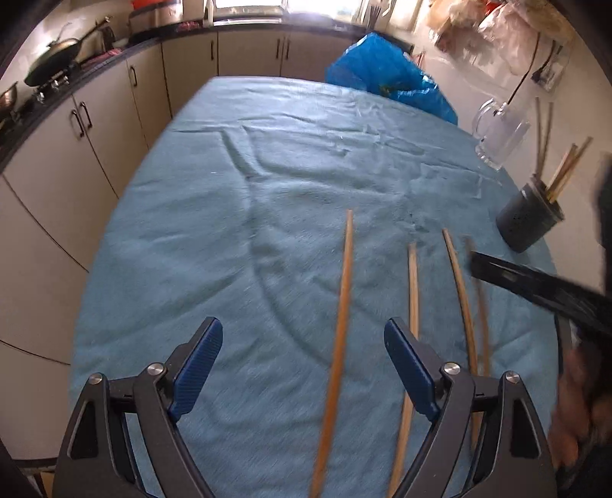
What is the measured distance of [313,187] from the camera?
225mm

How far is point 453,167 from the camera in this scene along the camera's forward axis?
1.021 ft

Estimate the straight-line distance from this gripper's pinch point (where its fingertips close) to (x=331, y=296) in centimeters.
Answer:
4.6

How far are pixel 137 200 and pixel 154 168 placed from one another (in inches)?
1.87

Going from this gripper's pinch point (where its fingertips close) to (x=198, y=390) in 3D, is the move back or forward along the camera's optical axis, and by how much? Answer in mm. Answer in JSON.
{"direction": "back", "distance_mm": 52}

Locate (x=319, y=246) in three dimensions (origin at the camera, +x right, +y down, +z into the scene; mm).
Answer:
(12, -8, 192)

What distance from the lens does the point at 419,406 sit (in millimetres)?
66

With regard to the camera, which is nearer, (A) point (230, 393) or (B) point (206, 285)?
(A) point (230, 393)

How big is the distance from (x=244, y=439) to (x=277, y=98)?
430 mm

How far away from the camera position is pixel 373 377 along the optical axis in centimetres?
14.6

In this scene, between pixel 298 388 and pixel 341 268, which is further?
pixel 341 268

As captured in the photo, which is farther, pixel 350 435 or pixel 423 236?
pixel 423 236

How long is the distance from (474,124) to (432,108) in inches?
5.87

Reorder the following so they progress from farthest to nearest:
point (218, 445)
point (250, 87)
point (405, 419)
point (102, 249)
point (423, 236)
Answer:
point (250, 87)
point (423, 236)
point (102, 249)
point (405, 419)
point (218, 445)

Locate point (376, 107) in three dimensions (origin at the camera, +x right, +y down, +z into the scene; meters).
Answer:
(0.137, -0.283, 0.367)

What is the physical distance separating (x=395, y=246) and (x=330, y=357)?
11.7 cm

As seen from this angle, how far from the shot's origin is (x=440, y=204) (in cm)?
25.1

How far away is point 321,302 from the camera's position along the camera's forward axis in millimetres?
169

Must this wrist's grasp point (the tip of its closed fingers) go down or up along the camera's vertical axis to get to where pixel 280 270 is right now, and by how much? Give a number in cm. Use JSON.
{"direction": "up", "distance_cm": 2.5}

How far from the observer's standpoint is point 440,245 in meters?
0.218

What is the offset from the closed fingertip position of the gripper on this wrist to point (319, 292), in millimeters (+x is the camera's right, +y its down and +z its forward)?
(12, -8, 41)

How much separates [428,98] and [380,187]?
450 mm

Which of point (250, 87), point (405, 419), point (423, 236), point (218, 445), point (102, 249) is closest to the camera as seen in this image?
point (218, 445)

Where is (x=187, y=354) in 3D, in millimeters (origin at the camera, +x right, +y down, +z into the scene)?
(-46, 38, 78)

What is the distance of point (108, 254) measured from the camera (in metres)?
0.153

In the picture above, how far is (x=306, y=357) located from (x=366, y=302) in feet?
0.205

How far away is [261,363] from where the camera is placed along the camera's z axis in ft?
0.461
